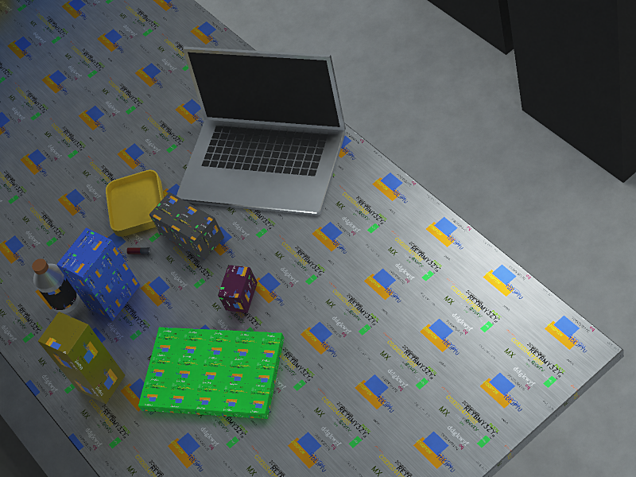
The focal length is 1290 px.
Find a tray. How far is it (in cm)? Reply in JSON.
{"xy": [133, 202], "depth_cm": 281.6}
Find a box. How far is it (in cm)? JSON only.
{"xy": [212, 372], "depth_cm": 251.1}
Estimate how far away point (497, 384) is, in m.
2.392
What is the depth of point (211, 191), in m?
2.774
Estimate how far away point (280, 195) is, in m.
2.729
